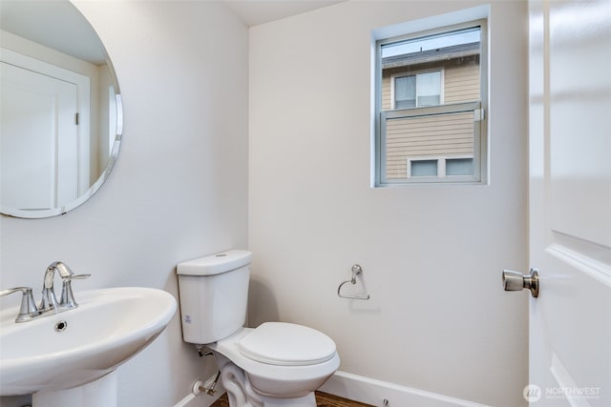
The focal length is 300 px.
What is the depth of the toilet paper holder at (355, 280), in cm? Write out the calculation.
Opposite edges: (354, 264), (354, 300)
Real size ≈ 20.3 cm
Apparent size = 300 - 264 = 36 px
Distance = focal length · real size / apparent size = 300 · 20.3 / 36 = 169.2 cm
